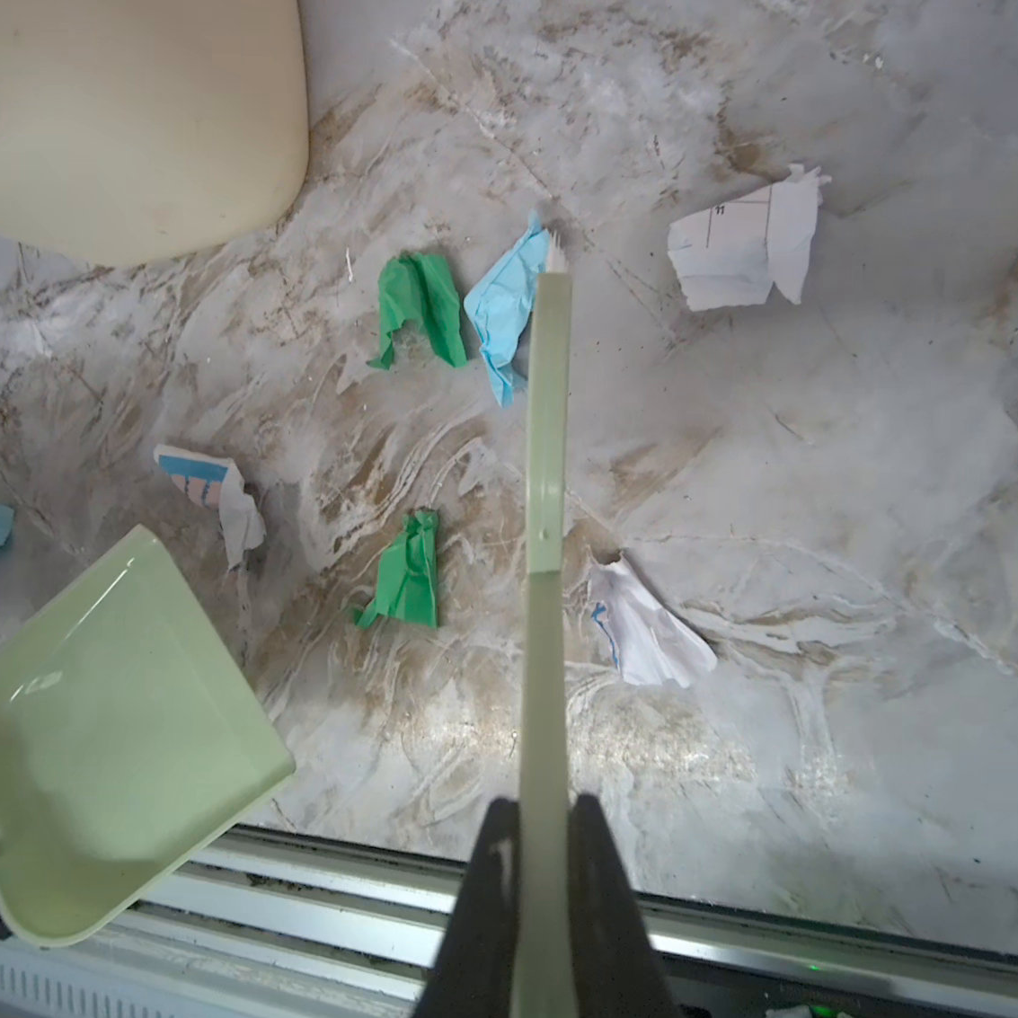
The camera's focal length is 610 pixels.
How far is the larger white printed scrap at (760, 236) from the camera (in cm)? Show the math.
Physical span ≈ 6.0 cm
Endpoints: (668, 243), (814, 232)
Span in the image = sqrt((814 - 668)^2 + (243 - 232)^2) = 146 px
Depth = focal length * physical span / span in the image = 610 * 6.0 / 146 = 25.1 cm
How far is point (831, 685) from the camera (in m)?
0.270
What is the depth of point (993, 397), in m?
0.252
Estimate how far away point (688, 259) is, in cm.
27.3
